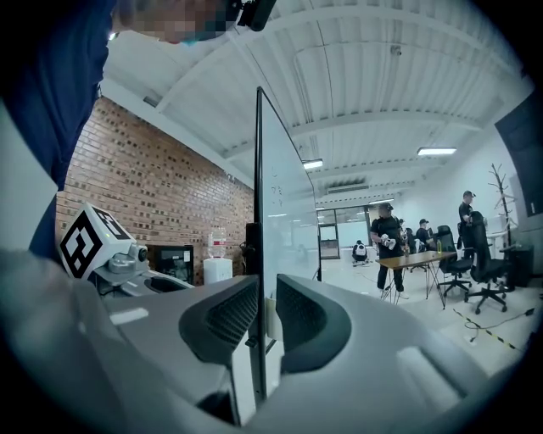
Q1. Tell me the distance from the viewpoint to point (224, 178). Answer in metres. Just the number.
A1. 2.06

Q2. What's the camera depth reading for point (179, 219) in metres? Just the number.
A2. 1.28

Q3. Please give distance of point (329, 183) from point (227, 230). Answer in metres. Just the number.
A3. 3.11

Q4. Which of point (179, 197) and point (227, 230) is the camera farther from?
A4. point (227, 230)

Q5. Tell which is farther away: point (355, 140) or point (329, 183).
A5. point (329, 183)

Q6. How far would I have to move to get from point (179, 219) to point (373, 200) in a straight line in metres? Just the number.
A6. 5.46

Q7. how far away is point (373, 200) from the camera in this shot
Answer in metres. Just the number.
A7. 3.90

